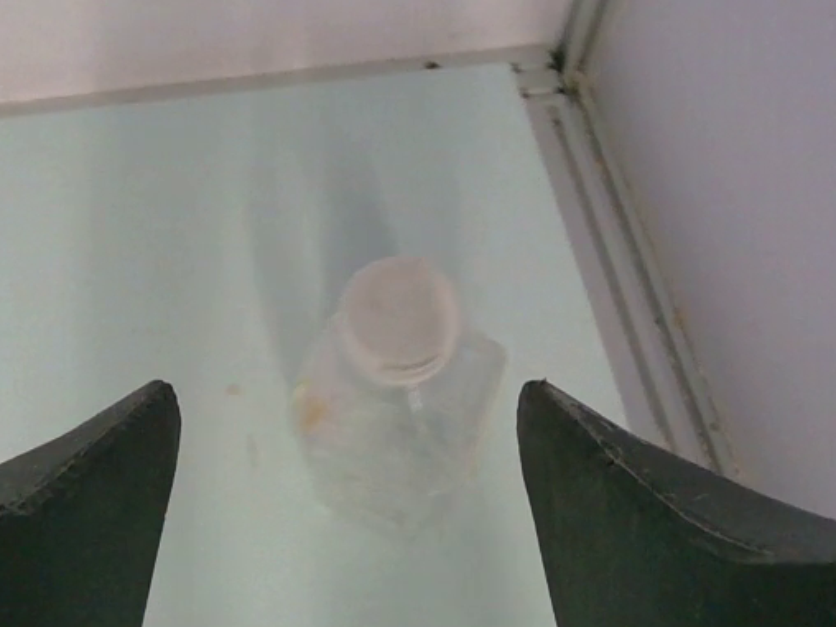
In this image, the white cap at (397, 325) sits on the gripper's right.
Along the gripper's pointing direction, the white cap at (397, 325) lies ahead of the fingertips by 7 cm.
In this image, the bottle at (402, 371) sits on the gripper's right.
The forward offset of the bottle at (402, 371) from the gripper's fingertips along the tool axis is 5 cm.
